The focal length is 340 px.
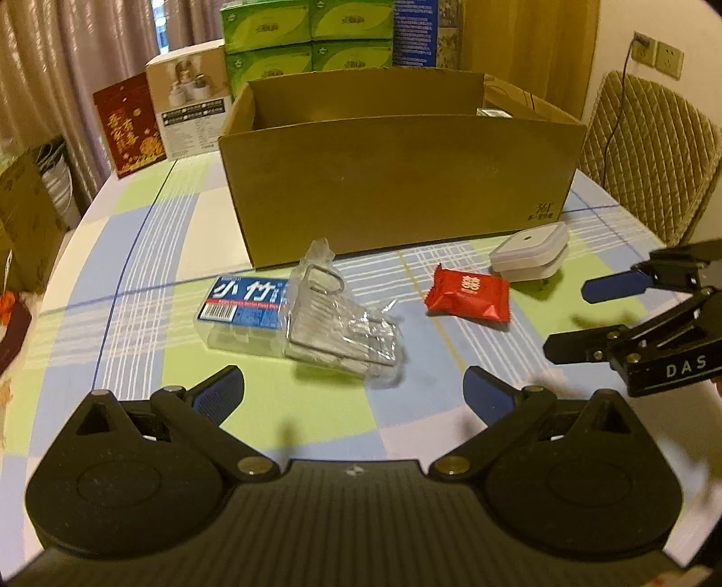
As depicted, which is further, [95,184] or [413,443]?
[95,184]

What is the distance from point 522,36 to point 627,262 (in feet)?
2.15

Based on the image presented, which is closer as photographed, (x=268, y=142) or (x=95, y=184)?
(x=268, y=142)

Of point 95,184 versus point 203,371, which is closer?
point 203,371

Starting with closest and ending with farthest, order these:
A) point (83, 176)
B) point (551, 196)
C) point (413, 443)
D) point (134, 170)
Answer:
point (413, 443), point (551, 196), point (134, 170), point (83, 176)

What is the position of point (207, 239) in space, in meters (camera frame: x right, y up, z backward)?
(-0.157, 0.050, -0.334)

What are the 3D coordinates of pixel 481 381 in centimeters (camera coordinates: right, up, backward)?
(4.7, -3.5, -11.5)

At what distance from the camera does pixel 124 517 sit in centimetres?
3.7

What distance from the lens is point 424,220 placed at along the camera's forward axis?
0.966 ft

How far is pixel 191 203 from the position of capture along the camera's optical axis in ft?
1.27

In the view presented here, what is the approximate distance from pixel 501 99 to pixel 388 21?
0.22 meters

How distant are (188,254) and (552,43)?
0.97m

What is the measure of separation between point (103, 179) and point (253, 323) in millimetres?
1542

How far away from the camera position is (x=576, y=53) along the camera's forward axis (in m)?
0.62

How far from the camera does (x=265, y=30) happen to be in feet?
1.24

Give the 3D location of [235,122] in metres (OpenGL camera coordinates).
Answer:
(-0.100, 0.138, -0.246)

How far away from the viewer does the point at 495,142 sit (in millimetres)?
246

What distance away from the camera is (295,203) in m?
0.26

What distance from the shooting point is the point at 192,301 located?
27.3 cm

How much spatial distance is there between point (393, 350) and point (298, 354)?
2.30 inches

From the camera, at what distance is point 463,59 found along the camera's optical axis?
606mm

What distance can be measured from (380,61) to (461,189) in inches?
13.38

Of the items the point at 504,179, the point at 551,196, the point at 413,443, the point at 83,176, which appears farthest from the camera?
the point at 83,176
